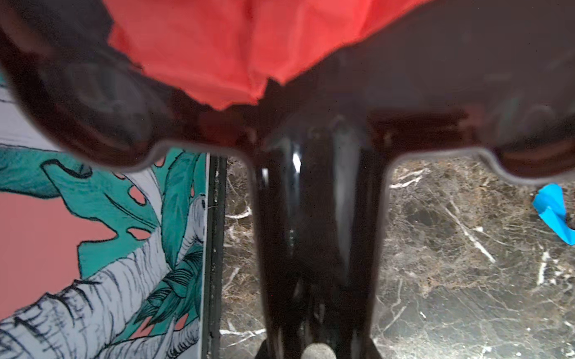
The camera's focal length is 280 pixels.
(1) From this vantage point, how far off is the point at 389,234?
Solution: Approx. 0.358 metres
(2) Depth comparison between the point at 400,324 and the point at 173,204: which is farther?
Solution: The point at 173,204
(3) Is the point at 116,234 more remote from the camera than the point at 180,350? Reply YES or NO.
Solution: NO
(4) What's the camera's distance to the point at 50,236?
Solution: Approx. 0.268 metres
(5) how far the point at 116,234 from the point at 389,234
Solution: Approx. 0.326 metres
